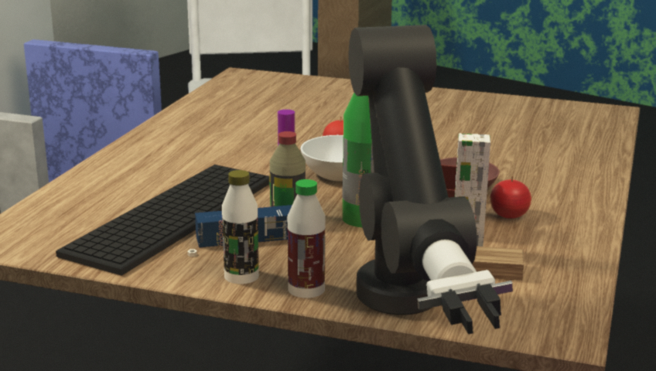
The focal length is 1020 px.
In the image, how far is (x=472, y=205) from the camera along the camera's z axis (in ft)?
5.175

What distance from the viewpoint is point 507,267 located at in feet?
5.004

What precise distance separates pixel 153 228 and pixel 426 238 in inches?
22.19

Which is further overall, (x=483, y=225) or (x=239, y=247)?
(x=483, y=225)

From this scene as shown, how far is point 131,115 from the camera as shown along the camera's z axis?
3.368 m

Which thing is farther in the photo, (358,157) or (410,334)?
(358,157)

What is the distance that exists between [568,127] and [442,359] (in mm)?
807

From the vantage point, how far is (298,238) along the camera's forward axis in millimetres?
1441

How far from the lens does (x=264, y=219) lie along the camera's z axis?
1634 millimetres

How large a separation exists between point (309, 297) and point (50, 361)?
1429mm

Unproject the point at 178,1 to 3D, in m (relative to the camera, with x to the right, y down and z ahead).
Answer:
(-0.817, -1.007, 5.552)

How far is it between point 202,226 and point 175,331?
1279 millimetres

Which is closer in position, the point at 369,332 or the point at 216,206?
the point at 369,332

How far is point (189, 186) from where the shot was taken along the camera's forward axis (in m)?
1.823

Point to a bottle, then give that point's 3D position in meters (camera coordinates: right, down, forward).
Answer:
[240,230], at (-0.128, 0.066, 1.481)

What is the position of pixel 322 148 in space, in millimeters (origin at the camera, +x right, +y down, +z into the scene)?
(-11, -73, 1966)

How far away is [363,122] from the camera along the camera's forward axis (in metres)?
1.635

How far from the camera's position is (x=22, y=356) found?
2.701 m
